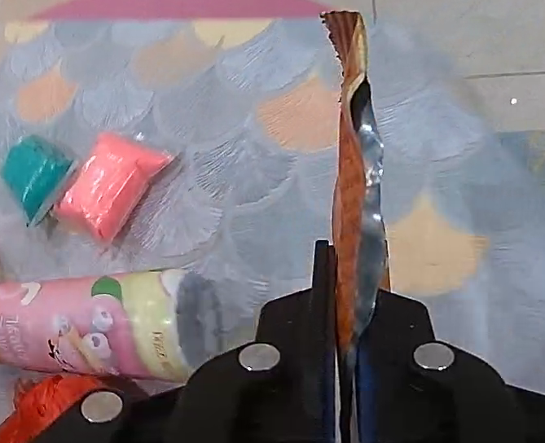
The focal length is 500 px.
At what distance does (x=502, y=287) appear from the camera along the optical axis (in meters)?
0.21

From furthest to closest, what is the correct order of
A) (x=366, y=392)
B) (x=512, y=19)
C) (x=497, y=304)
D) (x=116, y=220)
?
(x=512, y=19) → (x=116, y=220) → (x=497, y=304) → (x=366, y=392)

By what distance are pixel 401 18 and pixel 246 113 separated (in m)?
1.04

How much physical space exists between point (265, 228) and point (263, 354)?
171 millimetres

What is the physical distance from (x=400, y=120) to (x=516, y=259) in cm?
9.3

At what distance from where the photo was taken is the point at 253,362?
82 mm

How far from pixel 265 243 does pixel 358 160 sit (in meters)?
0.16

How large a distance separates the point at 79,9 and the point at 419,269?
0.32 meters

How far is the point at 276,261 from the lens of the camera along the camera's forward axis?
0.25 meters

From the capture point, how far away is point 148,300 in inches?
8.04

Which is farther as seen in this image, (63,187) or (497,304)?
(63,187)

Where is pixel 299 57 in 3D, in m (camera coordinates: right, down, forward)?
(0.015, -0.094, 0.279)

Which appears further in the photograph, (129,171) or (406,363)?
(129,171)

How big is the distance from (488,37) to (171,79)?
103.7cm

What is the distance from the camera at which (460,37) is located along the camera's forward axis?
109.6 centimetres

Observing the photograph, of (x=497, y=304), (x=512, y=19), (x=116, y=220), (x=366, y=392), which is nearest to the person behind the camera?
(x=366, y=392)

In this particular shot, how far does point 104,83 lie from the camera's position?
1.033 feet

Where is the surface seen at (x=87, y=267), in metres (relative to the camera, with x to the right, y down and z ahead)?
(-0.107, 0.029, 0.276)

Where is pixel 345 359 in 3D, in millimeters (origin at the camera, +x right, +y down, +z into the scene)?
(13, 26, 91)

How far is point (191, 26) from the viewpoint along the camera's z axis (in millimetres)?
311

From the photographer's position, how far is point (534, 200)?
0.22 meters

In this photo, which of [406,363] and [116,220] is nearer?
[406,363]

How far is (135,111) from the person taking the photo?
0.30 meters
